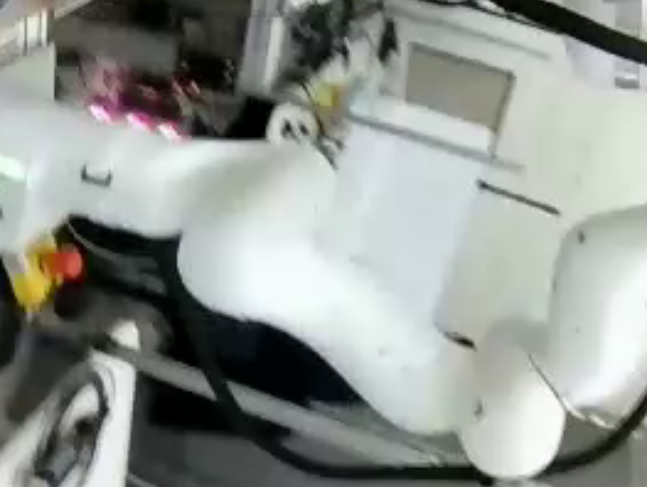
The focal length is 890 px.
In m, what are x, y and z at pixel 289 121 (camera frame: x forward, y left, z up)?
(2.028, 0.076, 0.279)

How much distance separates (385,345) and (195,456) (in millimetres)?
3279

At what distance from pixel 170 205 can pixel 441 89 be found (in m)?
1.923

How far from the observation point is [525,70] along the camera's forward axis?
3.288m

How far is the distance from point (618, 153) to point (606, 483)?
1854mm

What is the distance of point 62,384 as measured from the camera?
121.2cm

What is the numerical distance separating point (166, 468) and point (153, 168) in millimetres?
3195

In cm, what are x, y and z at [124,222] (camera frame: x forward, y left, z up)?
(94.5, 21.3, 2.4)

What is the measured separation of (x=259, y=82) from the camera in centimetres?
199.3

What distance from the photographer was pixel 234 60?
6.727 ft

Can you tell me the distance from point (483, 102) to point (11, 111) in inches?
77.75

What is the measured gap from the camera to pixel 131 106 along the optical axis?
215.4 cm

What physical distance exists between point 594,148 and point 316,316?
272.0cm

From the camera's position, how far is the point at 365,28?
2.656 m

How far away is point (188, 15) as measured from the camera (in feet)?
7.281

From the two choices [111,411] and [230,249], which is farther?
[111,411]

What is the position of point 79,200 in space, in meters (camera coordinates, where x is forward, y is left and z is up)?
(0.951, 0.265, 0.050)

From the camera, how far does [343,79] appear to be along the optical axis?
2448mm

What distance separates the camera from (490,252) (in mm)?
3768

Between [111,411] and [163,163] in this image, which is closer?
[163,163]
